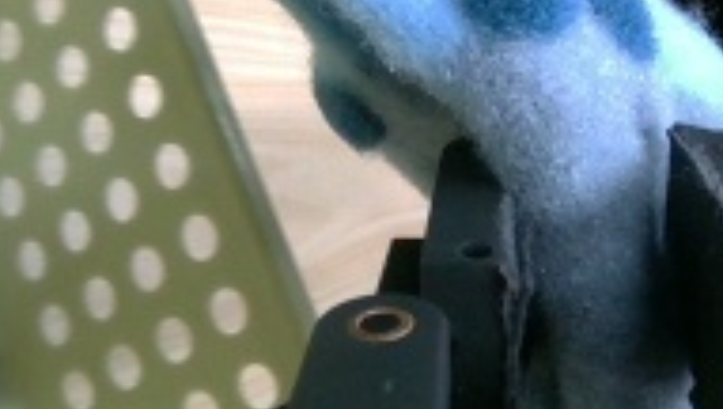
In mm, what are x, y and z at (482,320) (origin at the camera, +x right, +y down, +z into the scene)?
(10, 10, 69)

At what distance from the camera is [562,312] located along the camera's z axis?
8.2 cm

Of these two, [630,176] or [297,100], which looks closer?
[630,176]

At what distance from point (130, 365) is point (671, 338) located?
12.7 centimetres

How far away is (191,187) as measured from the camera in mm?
168

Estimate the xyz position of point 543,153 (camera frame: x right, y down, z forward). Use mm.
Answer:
(18, -5, 81)

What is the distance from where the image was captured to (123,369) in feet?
0.60

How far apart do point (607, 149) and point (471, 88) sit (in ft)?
0.05

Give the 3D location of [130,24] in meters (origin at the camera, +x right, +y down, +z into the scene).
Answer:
(-0.045, -0.036, 0.173)

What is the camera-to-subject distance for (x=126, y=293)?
180 mm

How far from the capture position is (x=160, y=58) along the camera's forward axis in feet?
0.56

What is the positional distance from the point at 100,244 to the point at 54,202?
0.02m

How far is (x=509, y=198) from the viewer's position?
0.265ft

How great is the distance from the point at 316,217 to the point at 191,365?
0.424 feet

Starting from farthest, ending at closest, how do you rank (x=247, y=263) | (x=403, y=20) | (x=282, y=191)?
(x=282, y=191) > (x=247, y=263) > (x=403, y=20)

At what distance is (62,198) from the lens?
0.19 metres

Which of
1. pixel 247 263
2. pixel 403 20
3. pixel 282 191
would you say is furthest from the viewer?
pixel 282 191

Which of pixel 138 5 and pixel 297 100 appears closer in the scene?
pixel 138 5

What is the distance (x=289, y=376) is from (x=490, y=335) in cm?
9.3

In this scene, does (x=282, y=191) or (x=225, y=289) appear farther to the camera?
(x=282, y=191)

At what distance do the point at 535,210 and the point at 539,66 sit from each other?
0.01 meters

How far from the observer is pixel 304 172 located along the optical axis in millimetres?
303

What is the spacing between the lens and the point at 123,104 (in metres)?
0.18
